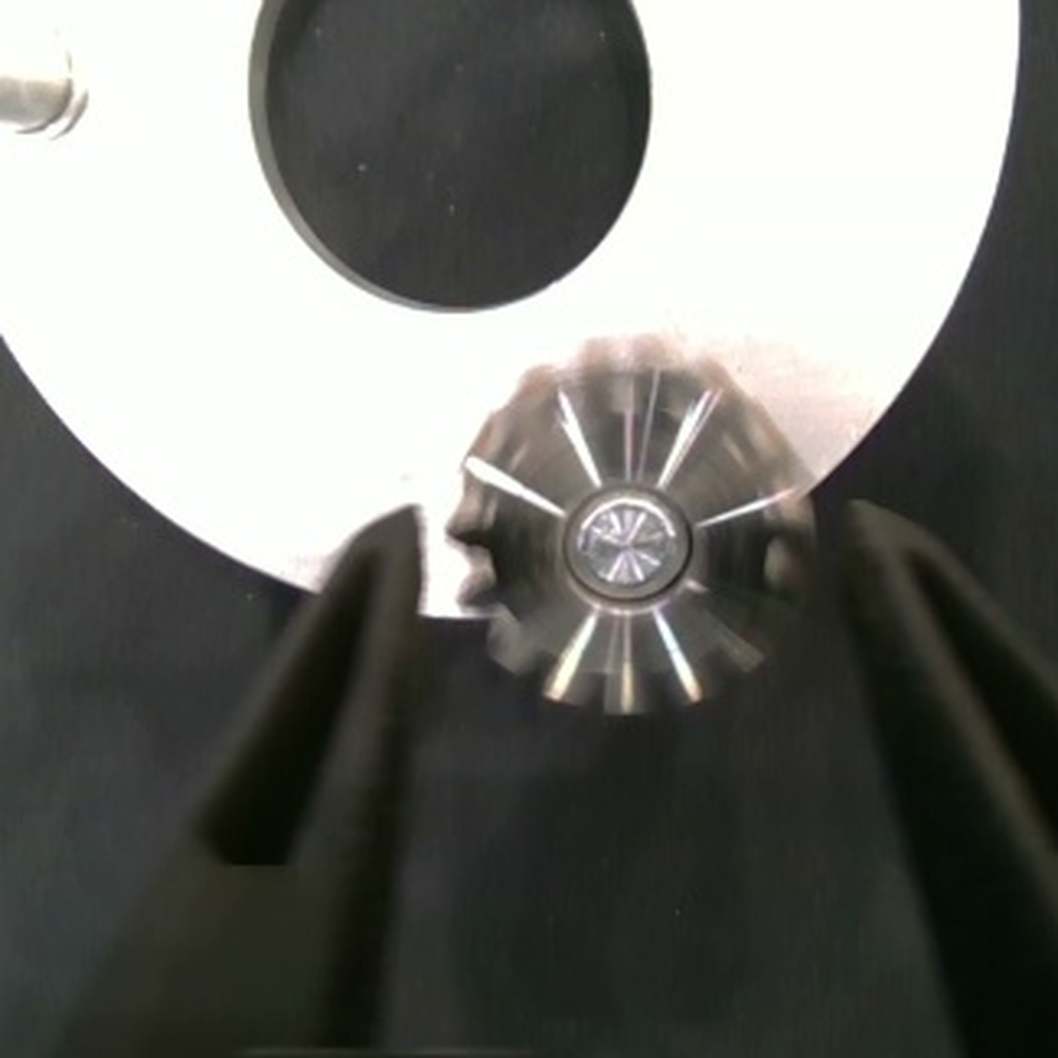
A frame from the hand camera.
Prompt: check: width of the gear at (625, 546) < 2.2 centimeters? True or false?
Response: False

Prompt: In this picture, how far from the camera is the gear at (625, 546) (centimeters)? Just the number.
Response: 11.4

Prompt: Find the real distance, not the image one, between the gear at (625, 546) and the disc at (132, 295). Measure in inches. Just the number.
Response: 3.1

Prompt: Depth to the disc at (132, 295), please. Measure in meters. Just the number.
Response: 0.142

